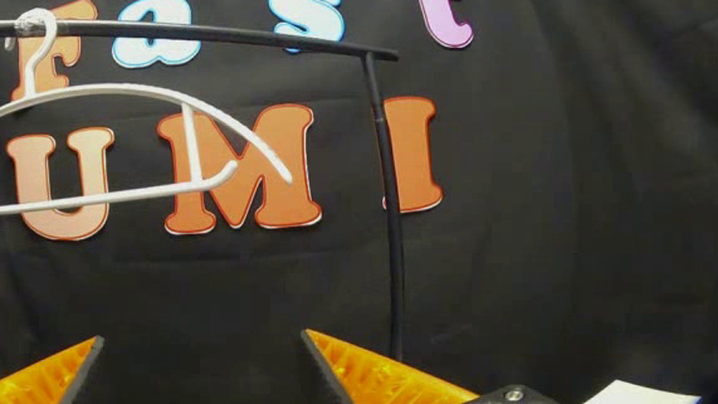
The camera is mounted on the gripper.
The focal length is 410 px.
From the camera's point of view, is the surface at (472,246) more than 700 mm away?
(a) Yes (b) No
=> (a) Yes
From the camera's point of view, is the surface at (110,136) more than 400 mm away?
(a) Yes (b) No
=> (a) Yes
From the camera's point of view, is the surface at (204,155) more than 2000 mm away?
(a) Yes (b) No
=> (b) No
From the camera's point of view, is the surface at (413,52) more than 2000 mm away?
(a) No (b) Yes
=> (a) No
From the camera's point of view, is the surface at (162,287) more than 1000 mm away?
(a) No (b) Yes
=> (a) No
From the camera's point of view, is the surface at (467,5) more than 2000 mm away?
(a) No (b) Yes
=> (a) No
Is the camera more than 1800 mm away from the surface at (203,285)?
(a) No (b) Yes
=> (a) No
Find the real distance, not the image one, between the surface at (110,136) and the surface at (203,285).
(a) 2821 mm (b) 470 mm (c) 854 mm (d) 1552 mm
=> (b) 470 mm
